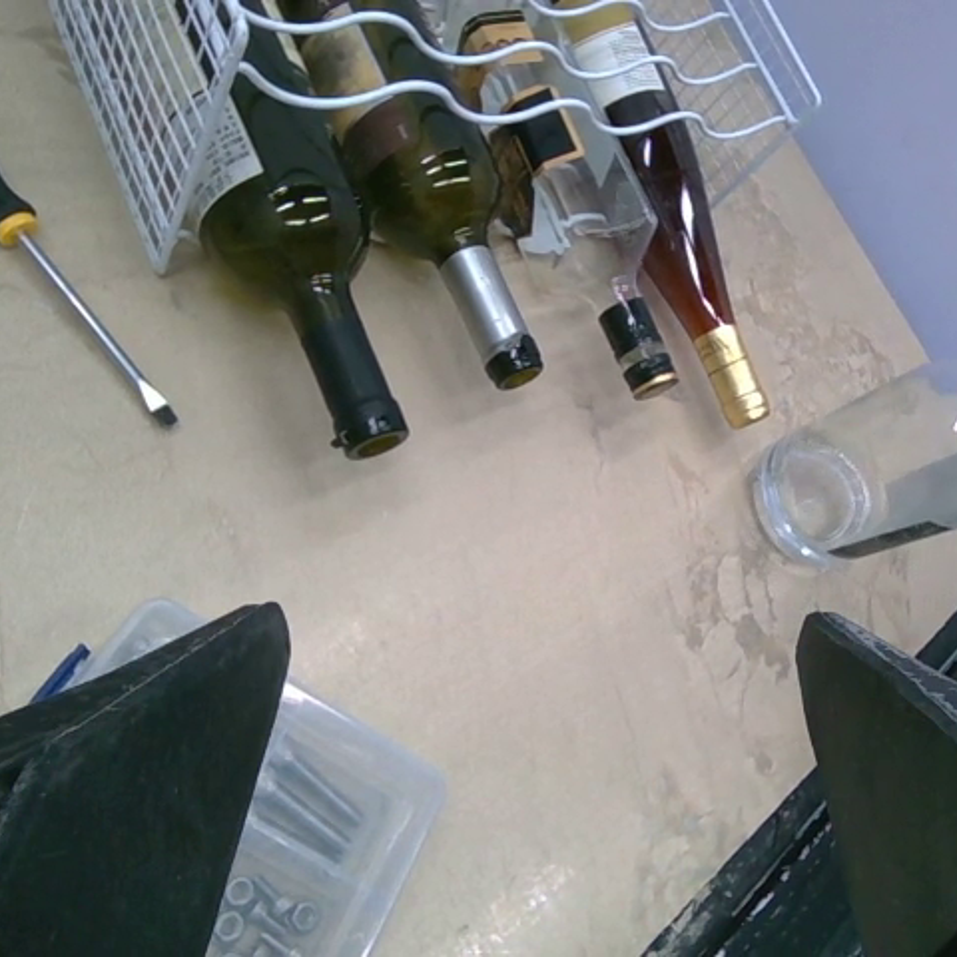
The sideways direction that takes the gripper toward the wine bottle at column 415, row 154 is left.
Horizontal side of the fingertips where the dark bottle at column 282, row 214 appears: left
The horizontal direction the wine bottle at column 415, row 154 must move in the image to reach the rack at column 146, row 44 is left.
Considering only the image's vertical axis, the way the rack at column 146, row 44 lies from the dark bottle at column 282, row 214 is up.
